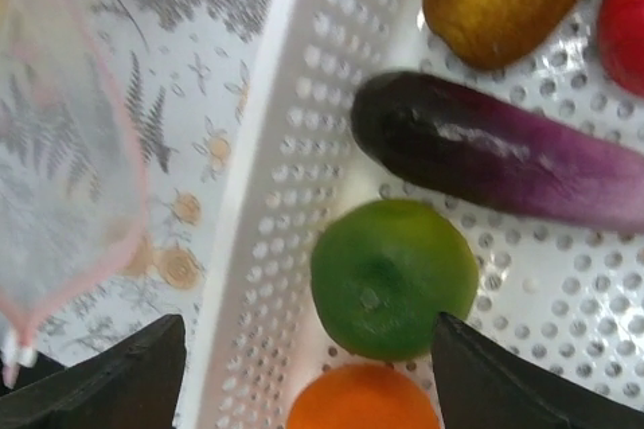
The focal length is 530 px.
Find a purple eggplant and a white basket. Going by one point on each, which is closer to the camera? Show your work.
Purple eggplant: at (453, 140), depth ≈ 20.3 cm
White basket: at (636, 318), depth ≈ 23.3 cm
Depths: 20.3 < 23.3
Closer to the camera: purple eggplant
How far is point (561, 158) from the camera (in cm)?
19.5
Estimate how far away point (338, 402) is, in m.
0.238
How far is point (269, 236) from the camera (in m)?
0.228
